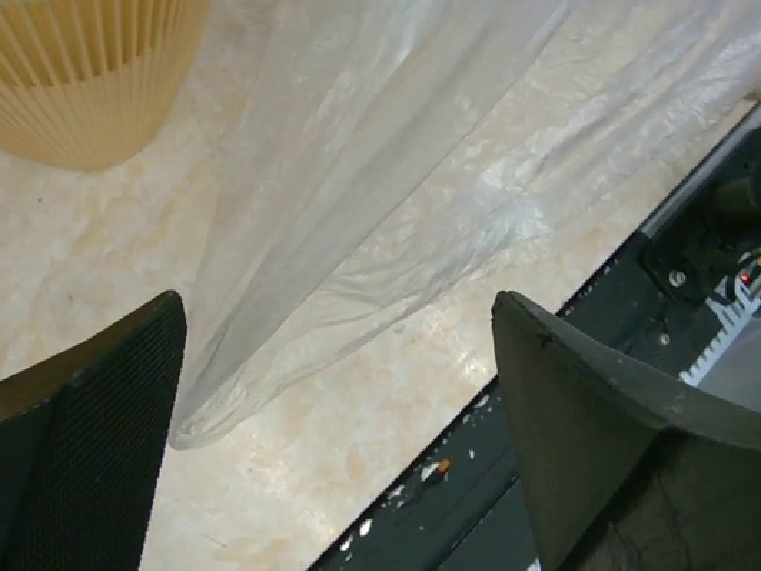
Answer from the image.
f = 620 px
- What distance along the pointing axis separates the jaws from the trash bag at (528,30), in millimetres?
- ~377 millimetres
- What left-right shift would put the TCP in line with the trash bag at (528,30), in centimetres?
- right: 15.8 centimetres
